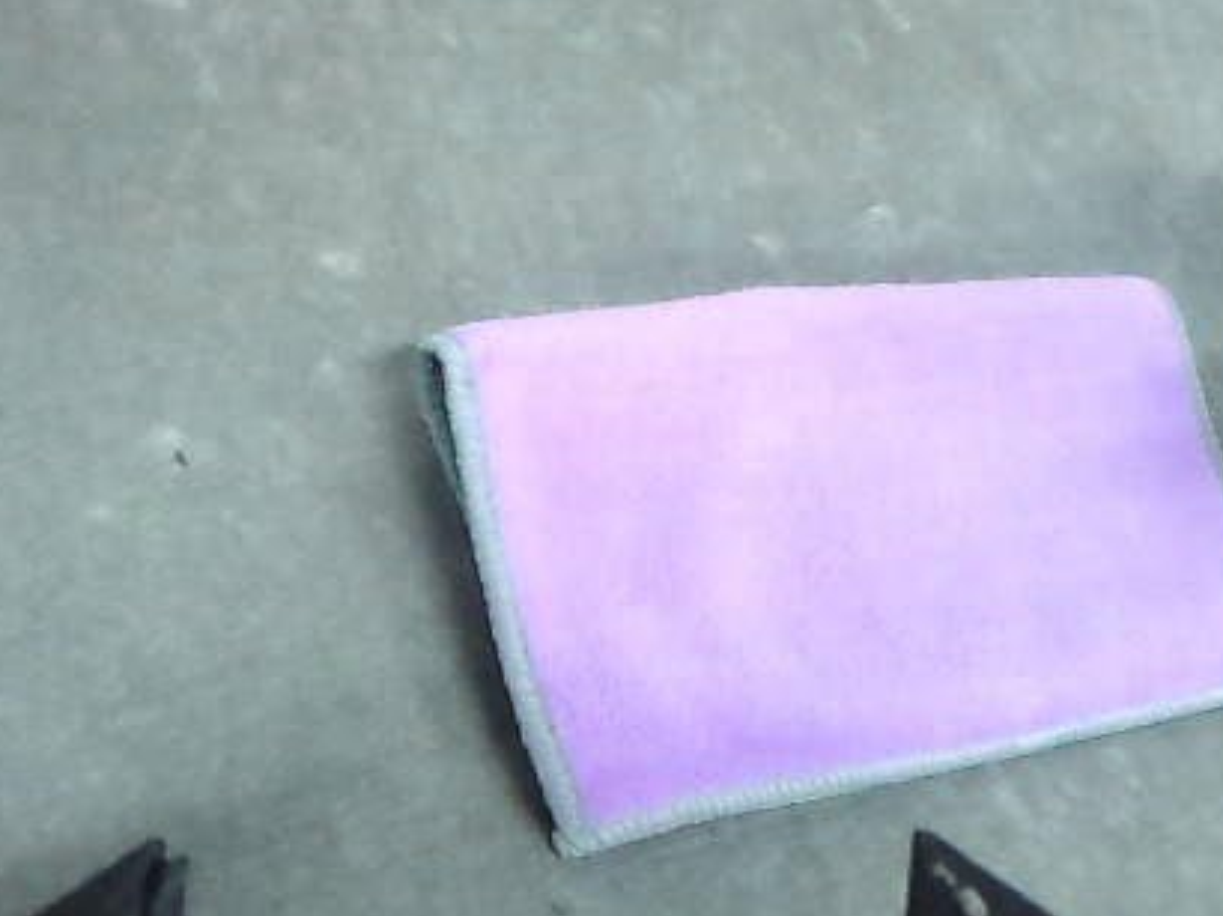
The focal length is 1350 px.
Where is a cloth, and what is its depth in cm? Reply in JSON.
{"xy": [812, 541], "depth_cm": 32.9}
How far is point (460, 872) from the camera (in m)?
0.269
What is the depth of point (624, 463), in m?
0.315
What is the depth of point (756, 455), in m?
0.332
